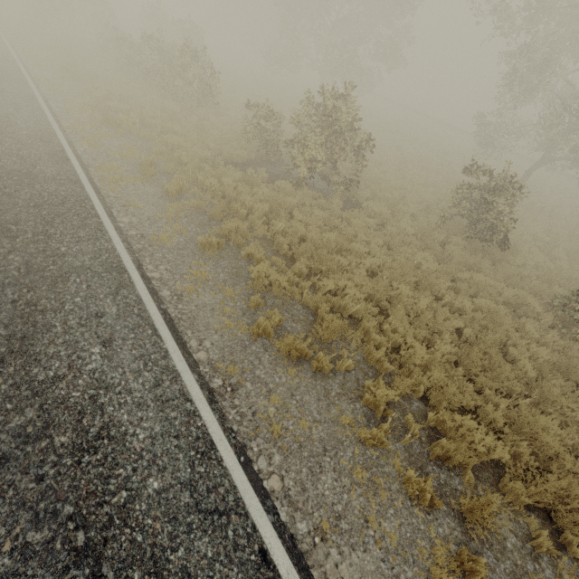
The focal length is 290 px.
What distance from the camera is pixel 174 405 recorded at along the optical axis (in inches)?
169

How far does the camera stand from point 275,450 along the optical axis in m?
4.34

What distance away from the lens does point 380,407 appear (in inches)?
200

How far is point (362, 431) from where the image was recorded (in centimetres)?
472

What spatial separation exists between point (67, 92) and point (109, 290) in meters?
14.4

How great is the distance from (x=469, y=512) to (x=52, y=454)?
568 centimetres

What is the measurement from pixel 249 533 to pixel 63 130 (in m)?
13.5

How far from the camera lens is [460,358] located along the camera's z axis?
667cm

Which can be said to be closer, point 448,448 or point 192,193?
point 448,448

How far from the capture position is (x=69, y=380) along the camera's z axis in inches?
163

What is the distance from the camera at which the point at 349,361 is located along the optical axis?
5.48 metres

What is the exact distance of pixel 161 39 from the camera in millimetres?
16688

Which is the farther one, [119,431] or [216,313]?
[216,313]

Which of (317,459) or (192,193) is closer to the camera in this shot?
(317,459)

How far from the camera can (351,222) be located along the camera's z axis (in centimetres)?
1091

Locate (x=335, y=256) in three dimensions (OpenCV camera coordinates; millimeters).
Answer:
(1302, -941, 8250)

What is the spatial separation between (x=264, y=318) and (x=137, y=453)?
289 cm

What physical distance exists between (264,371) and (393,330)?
3435 millimetres

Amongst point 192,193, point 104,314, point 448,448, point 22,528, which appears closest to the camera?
point 22,528

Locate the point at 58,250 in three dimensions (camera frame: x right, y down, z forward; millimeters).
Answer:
(-4756, -810, 5957)

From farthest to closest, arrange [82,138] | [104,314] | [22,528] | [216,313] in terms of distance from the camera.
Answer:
[82,138] → [216,313] → [104,314] → [22,528]
